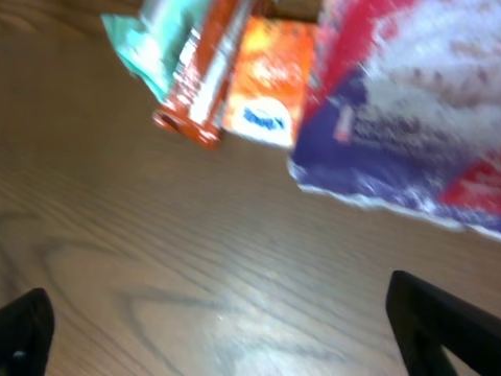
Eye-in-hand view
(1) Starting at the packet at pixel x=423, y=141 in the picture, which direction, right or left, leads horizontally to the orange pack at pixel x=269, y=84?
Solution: left
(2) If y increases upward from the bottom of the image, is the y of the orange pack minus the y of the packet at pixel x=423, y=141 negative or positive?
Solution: positive
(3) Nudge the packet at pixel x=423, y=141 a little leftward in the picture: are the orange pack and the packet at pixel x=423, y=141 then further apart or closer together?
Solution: closer together
